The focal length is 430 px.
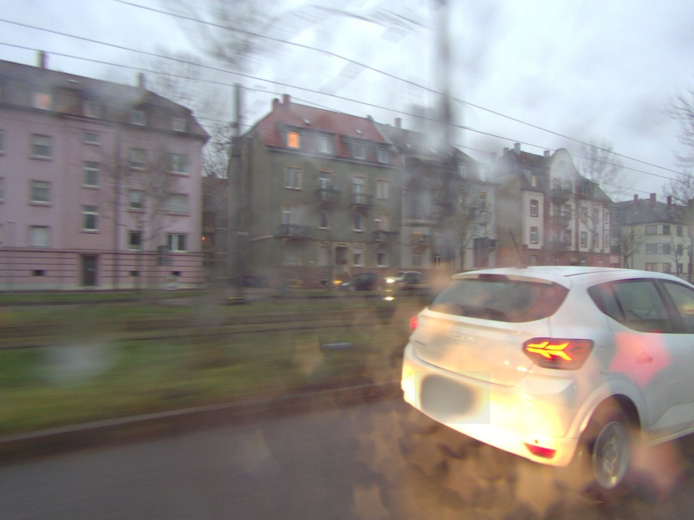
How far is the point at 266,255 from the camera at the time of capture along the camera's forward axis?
39.0m

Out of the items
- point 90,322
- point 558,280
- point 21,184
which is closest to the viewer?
point 558,280

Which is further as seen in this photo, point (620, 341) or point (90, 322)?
point (90, 322)

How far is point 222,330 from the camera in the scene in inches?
328

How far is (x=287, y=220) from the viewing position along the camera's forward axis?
3851 centimetres

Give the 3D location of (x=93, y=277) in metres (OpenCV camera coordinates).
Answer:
(-18.80, 1.24, 32.37)

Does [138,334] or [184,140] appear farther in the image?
[138,334]

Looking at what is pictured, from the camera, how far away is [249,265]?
1716 inches

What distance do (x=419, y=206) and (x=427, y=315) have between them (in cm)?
368

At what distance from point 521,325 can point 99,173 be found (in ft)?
118

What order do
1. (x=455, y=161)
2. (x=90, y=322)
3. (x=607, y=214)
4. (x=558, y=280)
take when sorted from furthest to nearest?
(x=607, y=214)
(x=90, y=322)
(x=455, y=161)
(x=558, y=280)

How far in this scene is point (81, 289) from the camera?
27407 mm

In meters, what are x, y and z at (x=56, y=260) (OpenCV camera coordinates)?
(-20.67, 0.04, 31.10)

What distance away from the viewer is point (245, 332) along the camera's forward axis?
7.98 m

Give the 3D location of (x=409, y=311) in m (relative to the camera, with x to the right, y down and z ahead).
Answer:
(0.43, 0.34, 2.95)

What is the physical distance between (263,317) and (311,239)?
98.7 feet

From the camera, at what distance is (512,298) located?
265 cm

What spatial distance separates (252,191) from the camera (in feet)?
141

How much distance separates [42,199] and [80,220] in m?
2.65

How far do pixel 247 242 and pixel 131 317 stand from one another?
33409 mm

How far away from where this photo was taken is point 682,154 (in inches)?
472

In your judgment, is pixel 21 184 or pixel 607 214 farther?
pixel 607 214

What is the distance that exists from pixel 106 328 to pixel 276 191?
3143 centimetres
